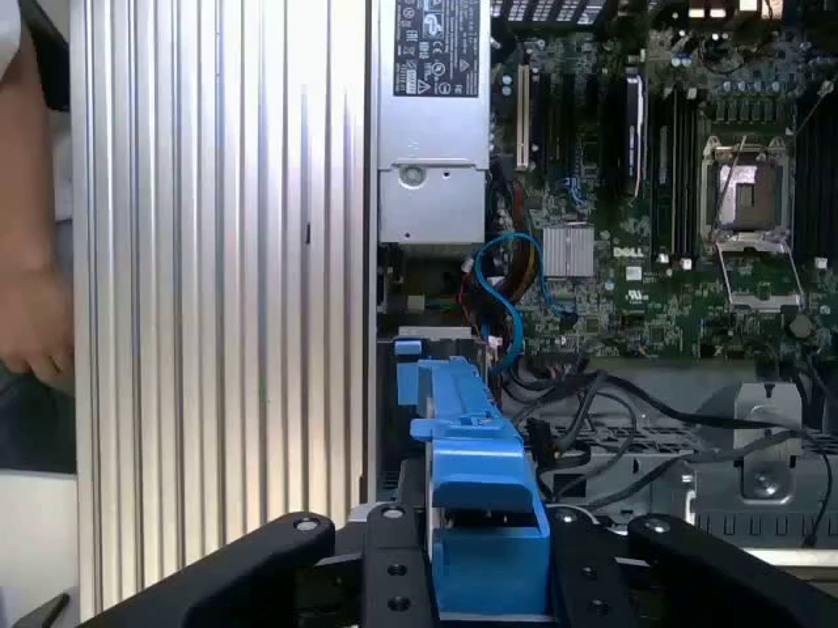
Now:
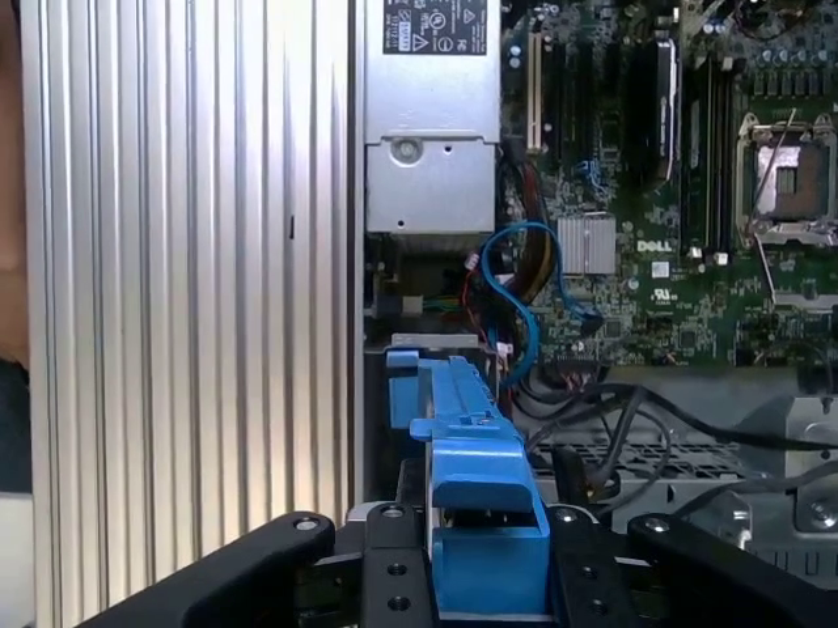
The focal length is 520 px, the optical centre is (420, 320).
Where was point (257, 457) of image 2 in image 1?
[276, 438]
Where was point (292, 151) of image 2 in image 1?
[309, 168]
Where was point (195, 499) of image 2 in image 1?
[220, 475]
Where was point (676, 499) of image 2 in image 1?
[640, 470]
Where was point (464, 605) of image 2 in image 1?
on the gripper
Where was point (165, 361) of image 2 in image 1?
[195, 352]
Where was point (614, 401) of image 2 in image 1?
[592, 389]
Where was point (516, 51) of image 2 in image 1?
[507, 80]
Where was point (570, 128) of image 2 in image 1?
[554, 148]
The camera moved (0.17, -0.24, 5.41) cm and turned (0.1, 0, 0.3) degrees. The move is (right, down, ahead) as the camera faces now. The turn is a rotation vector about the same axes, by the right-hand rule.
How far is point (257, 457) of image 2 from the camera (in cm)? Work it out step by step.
Match in image 1: (276, 438)
Lens distortion: small
Without the rotation = (276, 438) rotated by (-0.1, 0, -0.3) degrees = (277, 440)
Disparity in x = 277 - 257 = 20 px
Pixels from centre = 277 - 420 = -143 px
Depth = (focal length · move right - pixels from centre · move ahead) / disparity = (520 · 0.17 - (-143) · 5.41) / 20 = (88.4 - (-773.63)) / 20 = 862.03 / 20 = 43.1 cm
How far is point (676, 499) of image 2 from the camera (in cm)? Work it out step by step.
Match in image 1: (640, 470)
Lens distortion: small
Without the rotation = (640, 470) rotated by (-0.1, 0, -0.3) degrees = (641, 470)
Disparity in x = 641 - 676 = -35 px
Pixels from centre = 641 - 420 = 221 px
Depth = (focal length · move right - pixels from centre · move ahead) / disparity = (520 · 0.17 - 221 · 5.41) / (-35) = (88.4 - 1195.61) / (-35) = -1107.21 / (-35) = 31.6 cm
